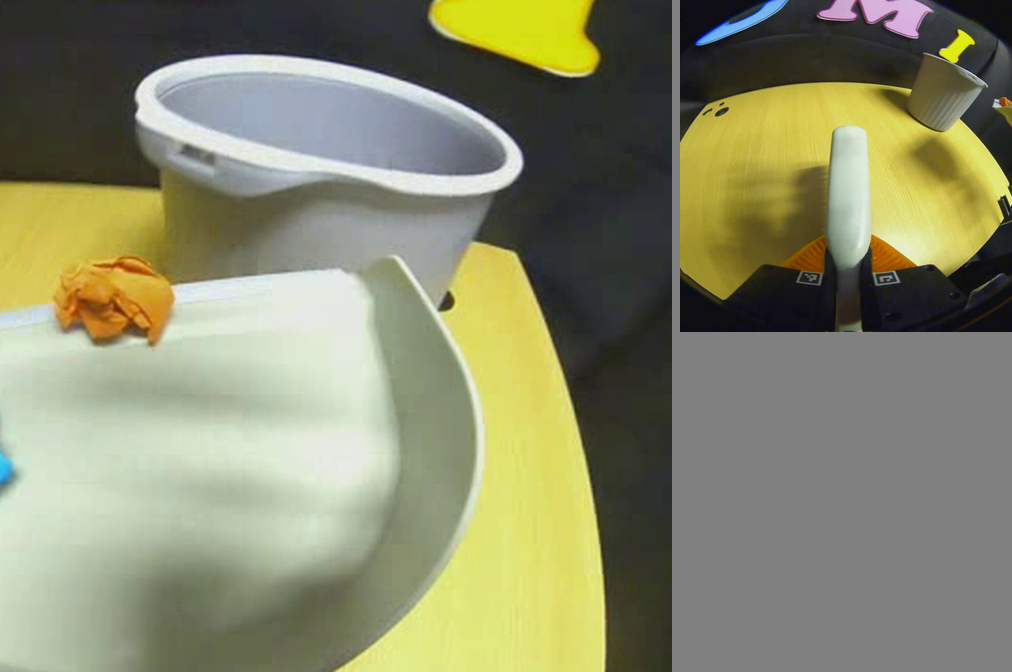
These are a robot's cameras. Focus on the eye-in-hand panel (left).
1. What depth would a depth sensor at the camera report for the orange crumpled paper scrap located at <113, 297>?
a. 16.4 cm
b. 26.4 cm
a.
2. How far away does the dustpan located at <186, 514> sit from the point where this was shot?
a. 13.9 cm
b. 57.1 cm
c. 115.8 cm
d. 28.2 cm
a.
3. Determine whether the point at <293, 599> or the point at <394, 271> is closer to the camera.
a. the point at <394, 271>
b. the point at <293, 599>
b.
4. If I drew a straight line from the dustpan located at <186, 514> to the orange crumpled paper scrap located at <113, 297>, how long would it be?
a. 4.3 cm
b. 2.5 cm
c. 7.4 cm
c.
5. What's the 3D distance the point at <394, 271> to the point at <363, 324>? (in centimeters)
2.1 cm
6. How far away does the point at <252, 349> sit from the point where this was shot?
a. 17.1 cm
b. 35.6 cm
a.
